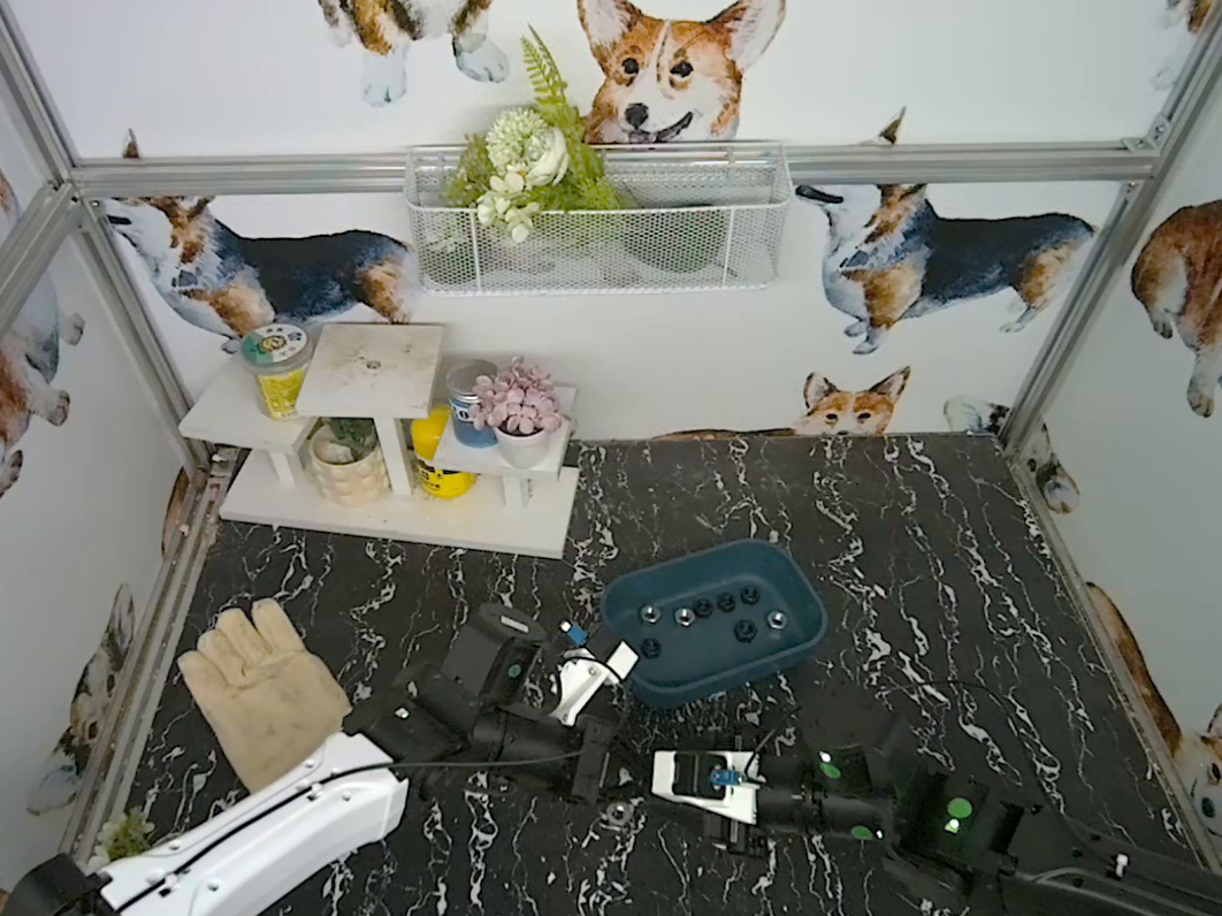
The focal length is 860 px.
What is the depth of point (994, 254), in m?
1.064
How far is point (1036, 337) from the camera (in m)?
1.153
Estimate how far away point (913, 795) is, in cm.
60.4
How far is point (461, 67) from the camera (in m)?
0.883
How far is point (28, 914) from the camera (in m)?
0.426
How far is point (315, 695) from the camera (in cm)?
97.9
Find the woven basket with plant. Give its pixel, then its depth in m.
(350, 467), 1.106 m
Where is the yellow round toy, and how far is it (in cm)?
(428, 432), 106.5 cm
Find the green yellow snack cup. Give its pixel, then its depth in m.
(279, 353), 0.995 m
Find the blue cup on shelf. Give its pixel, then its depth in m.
(461, 375), 0.985 m
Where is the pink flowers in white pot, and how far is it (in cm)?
(519, 403), 91.5 cm
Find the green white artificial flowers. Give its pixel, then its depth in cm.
(536, 155), 78.8 cm
